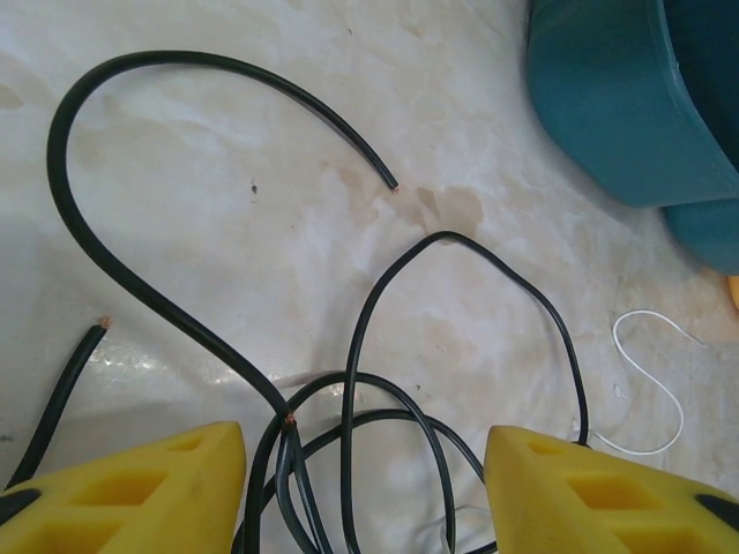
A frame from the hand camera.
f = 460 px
3D distance between the surface at <97, 403> and the surface at <148, 237>: 0.040 m
far object the surface at <148, 237> vs the surface at <318, 21>: the surface at <318, 21>
shallower of the surface at <403, 446> and the surface at <79, 284>: the surface at <79, 284>
the surface at <676, 447> z distance from camera: 0.302 m
